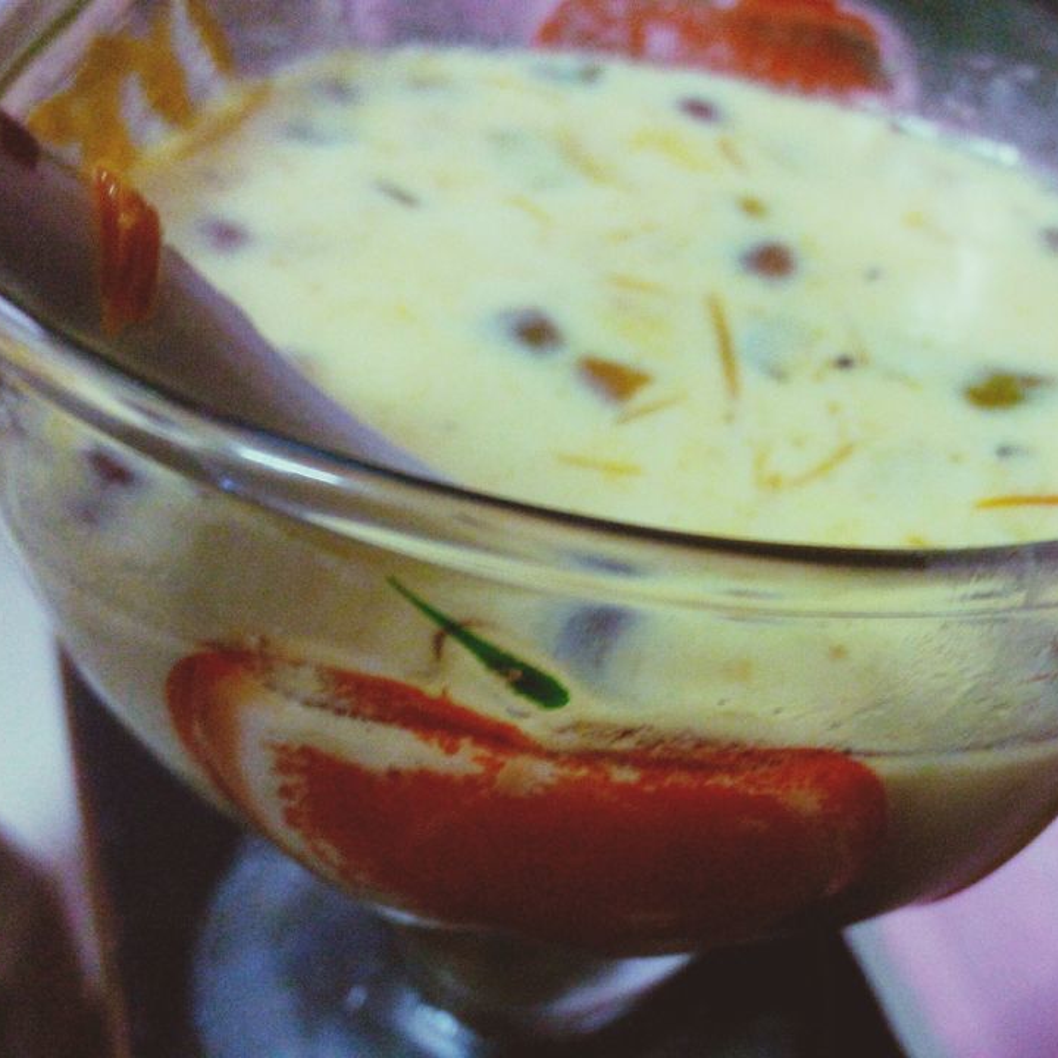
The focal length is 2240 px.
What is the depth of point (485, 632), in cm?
12.5
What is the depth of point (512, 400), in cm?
16.6
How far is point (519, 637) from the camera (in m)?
0.12
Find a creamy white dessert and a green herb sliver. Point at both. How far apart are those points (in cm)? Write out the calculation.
Creamy white dessert: at (639, 407), depth ≈ 16.8 cm
Green herb sliver: at (494, 656), depth ≈ 12.6 cm
Difference in the image plane ≈ 1.8 cm
Depth difference = 16.8 − 12.6 = 4.2 cm
Straight-line distance = √(difference in the image plane² + depth difference²) = √(1.8² + 4.2²) = 4.6 cm
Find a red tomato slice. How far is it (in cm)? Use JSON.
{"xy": [523, 808], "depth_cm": 13.4}
